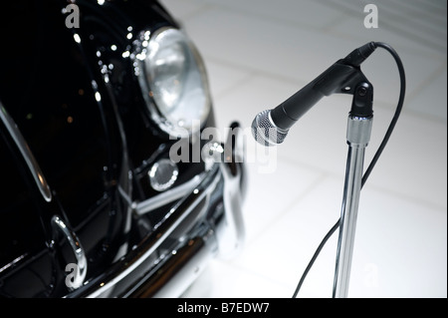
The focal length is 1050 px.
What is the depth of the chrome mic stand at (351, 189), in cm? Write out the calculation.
Edge pixels: (364, 81), (343, 297)
True size across the line of sight ~ 23.3 cm
Size in pixels = sqrt((364 - 343)**2 + (297 - 81)**2) = 217 px
Distance from the camera = focal length * true size / size in pixels = 1050 * 23.3 / 217 = 112.7 cm
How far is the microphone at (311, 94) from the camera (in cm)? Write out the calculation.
Edge pixels: (251, 129), (376, 47)
True size across the line of sight ~ 15.6 cm
Size in pixels = sqrt((376 - 251)**2 + (129 - 47)**2) = 149 px
Distance from the camera = focal length * true size / size in pixels = 1050 * 15.6 / 149 = 109.9 cm
